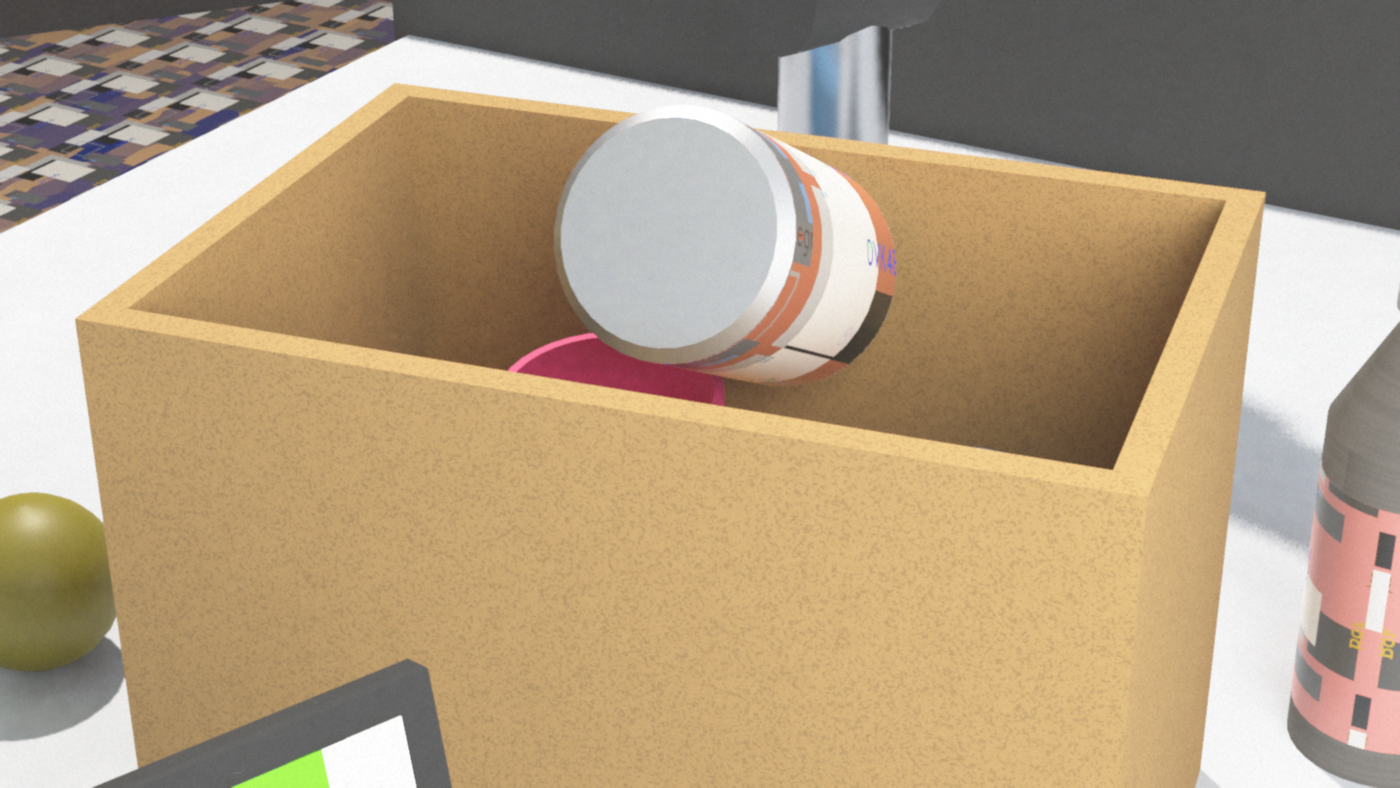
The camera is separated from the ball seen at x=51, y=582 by 86.5 cm.
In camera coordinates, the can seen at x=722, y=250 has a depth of 67.0 cm.
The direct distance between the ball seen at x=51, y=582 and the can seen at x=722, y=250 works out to 32.8 cm.
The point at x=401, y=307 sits 84.2 cm from the camera.
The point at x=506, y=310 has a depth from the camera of 84.6 cm.
